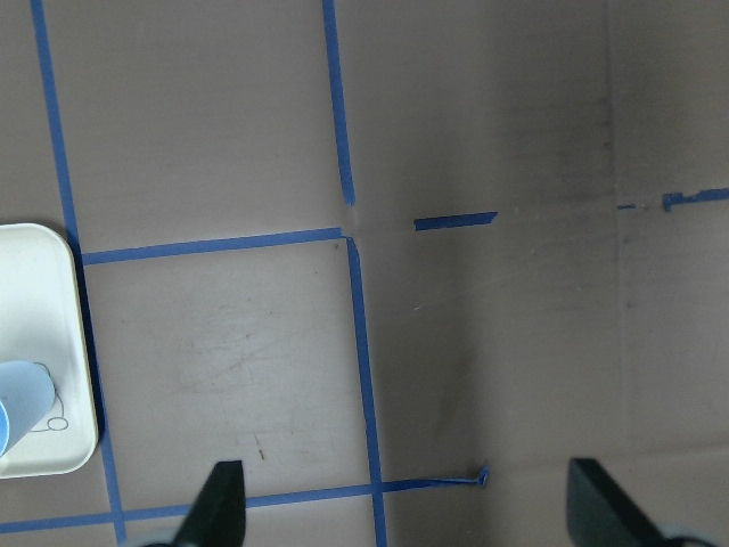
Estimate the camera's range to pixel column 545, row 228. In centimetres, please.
It's roughly 46.9 cm from the lens.

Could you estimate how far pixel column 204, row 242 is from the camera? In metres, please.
About 0.459 m.

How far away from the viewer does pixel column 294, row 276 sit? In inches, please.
It's roughly 18.3 in from the lens.

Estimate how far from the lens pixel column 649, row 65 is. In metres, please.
About 0.456 m from the camera.

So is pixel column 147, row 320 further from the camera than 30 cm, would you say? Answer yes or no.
Yes

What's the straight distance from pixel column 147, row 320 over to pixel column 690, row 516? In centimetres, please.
54.3 cm

